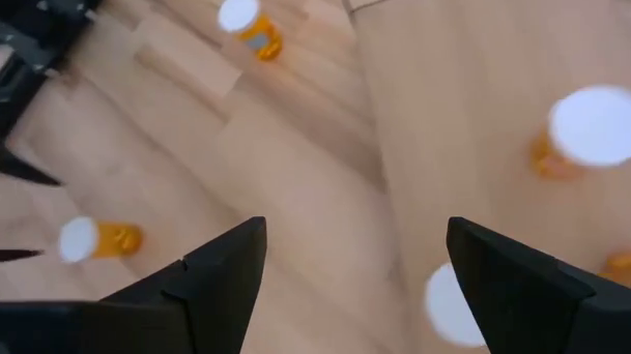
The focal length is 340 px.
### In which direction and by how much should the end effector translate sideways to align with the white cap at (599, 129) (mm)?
137 to the right

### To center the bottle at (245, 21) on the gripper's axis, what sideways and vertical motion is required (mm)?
94 to the left / 80 up

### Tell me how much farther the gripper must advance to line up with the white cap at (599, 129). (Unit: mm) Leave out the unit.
82

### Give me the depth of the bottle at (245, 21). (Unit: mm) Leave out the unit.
333

